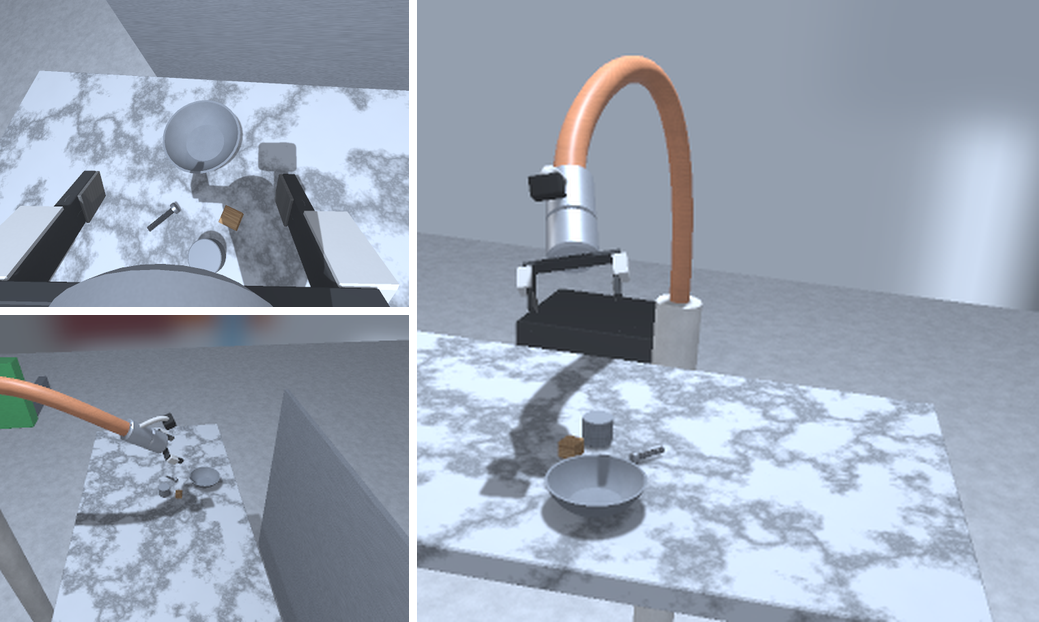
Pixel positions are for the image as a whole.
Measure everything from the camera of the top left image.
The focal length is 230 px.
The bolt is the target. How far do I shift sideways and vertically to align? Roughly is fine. Left: 5 cm / down: 15 cm
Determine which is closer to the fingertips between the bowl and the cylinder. The cylinder
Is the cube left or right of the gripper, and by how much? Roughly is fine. Right: 4 cm
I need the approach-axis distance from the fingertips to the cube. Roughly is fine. Approximately 10 cm
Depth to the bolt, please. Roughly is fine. Approximately 30 cm
